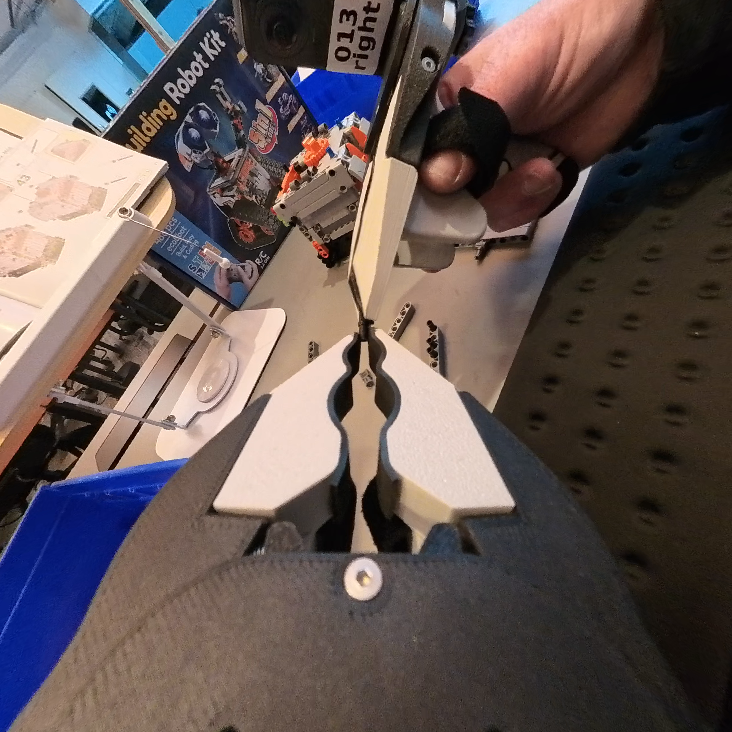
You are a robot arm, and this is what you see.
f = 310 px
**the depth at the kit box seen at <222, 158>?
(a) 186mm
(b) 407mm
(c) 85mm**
b

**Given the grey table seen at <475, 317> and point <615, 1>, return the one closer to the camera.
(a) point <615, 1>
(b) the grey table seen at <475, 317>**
a

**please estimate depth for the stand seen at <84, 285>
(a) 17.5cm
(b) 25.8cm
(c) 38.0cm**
b

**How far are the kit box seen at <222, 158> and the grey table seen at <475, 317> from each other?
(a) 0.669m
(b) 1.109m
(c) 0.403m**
c

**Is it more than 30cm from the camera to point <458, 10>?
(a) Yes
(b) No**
b

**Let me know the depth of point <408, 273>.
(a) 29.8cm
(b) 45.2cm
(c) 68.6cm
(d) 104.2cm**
a

